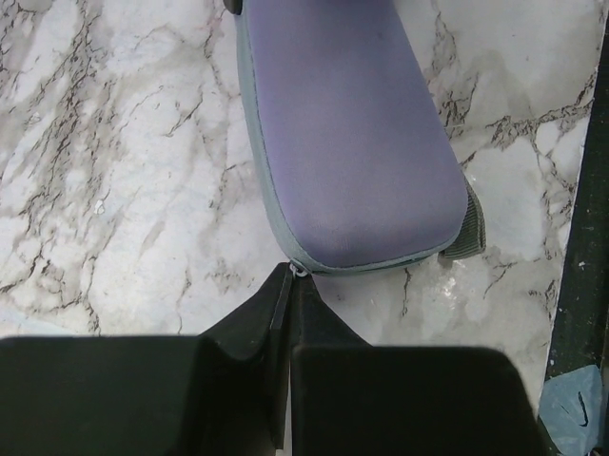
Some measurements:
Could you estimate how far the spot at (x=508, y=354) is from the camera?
The spot at (x=508, y=354) sits about 6.0 inches away.

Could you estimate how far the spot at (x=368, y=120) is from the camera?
The spot at (x=368, y=120) sits about 4.8 inches away.

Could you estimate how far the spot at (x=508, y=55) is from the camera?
The spot at (x=508, y=55) sits about 7.4 inches away.

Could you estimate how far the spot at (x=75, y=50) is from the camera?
The spot at (x=75, y=50) sits about 8.3 inches away.

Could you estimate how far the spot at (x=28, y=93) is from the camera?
The spot at (x=28, y=93) sits about 8.1 inches away.

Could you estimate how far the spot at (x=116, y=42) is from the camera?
The spot at (x=116, y=42) sits about 8.3 inches away.

